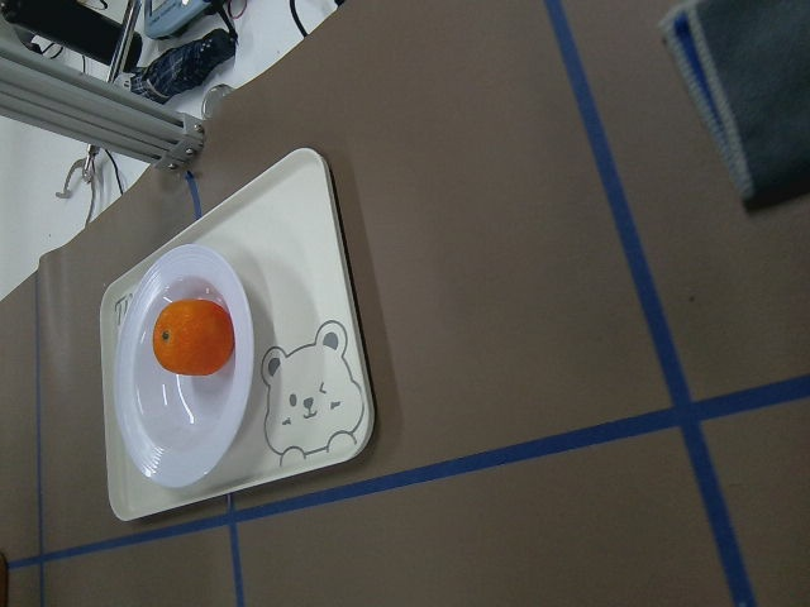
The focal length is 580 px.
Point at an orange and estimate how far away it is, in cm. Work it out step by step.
Position in the image: (193, 339)
Opposite edges: (193, 299), (193, 374)
Span in pixels = 374 - 299 = 75 px
Actual span ≈ 6.8 cm
Depth = focal length · actual span / span in pixels = 580 · 6.8 / 75 = 52.6 cm
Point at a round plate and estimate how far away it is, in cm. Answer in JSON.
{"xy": [163, 438], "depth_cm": 59.6}
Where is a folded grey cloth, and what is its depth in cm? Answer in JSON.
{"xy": [761, 89], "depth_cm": 29.3}
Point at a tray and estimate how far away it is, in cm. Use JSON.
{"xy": [315, 254], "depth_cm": 49.4}
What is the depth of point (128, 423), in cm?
61.1
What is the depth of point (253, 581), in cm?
49.5
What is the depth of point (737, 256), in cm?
30.1
